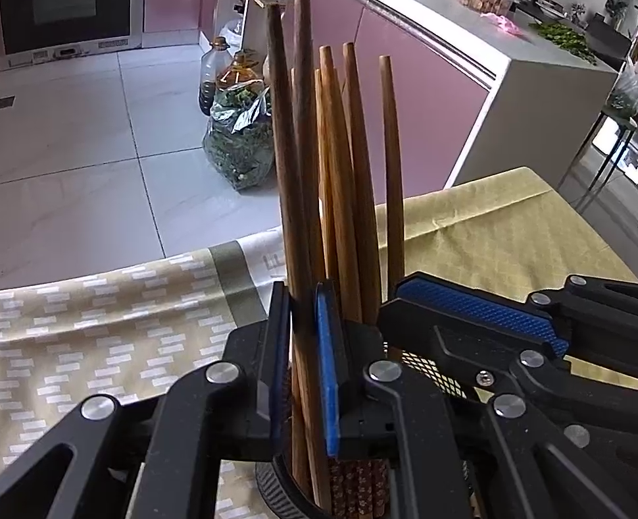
Taking the spot at pixel (493, 109) as the closer one, how much farther is the spot at pixel (139, 29)?
A: 3.874m
B: 6.944m
C: 1.206m
D: 2.162m
Answer: C
Find the distance between the spot at pixel (90, 80) and the camera.
A: 2.823m
B: 1.636m
Answer: B
Could you estimate how far the spot at pixel (81, 419) is from the camera?
A: 0.115m
B: 0.036m
C: 0.205m
D: 0.065m
Answer: D
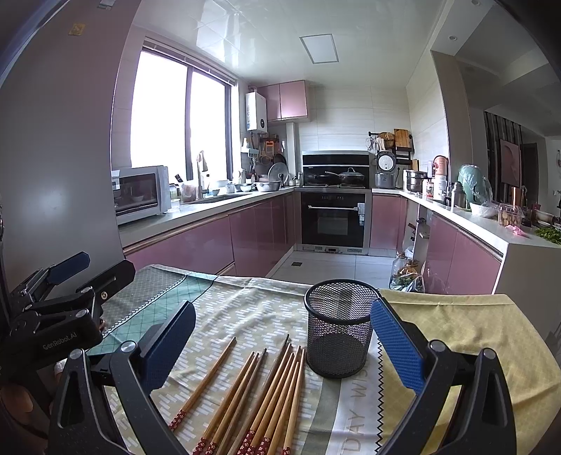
Taking the spot at pixel (170, 350) as the closer one, how much farther is the spot at pixel (386, 263)?
A: 0.404m
B: 0.703m
C: 2.130m
D: 1.224m
Answer: C
Find the distance between the spot at pixel (312, 118) and the camera.
A: 2.672m
B: 5.768m
C: 26.885m
D: 12.453m
Answer: A
Could you estimate how far the spot at pixel (132, 118) is from the camera?
A: 4.074m
B: 7.957m
C: 2.086m
D: 1.068m
Answer: D
